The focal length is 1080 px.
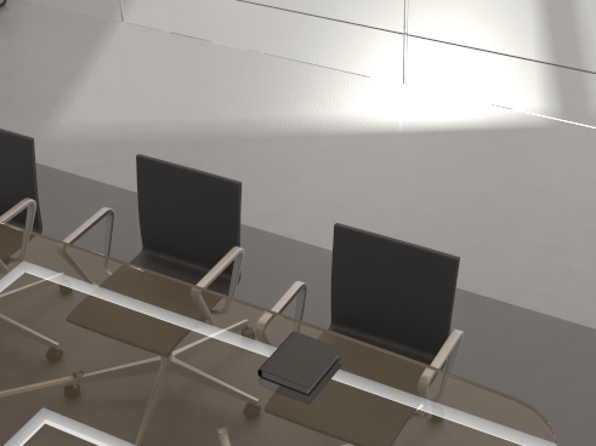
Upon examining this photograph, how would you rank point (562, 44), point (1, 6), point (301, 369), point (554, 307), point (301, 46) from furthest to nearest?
point (1, 6) > point (301, 46) > point (562, 44) > point (554, 307) > point (301, 369)

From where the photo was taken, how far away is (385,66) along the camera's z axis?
583 cm

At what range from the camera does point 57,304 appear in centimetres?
323

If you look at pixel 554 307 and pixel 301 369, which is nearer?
pixel 301 369

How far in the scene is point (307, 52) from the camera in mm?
6047

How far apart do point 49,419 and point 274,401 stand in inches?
23.4

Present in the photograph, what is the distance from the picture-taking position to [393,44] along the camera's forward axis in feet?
18.8

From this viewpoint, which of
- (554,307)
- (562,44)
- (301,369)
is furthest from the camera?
(562,44)

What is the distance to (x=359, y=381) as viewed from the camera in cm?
291

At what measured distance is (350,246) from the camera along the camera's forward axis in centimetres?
338

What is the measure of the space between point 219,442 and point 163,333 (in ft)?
1.55

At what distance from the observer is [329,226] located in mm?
4775

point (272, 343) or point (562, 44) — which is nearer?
point (272, 343)

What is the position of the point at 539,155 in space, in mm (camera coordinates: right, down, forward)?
(1172, -326, 5195)

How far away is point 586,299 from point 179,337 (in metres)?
1.92

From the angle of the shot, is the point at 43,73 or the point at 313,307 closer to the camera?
the point at 313,307

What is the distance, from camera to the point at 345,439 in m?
2.73

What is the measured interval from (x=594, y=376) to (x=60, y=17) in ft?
13.8

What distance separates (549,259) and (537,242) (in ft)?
0.42

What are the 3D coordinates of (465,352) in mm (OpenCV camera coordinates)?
(636, 491, 4050)

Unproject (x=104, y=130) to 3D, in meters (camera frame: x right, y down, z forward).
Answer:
(-0.98, -0.47, 5.55)

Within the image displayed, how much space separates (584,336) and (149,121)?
8.49 feet

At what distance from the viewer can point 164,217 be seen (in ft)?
12.5
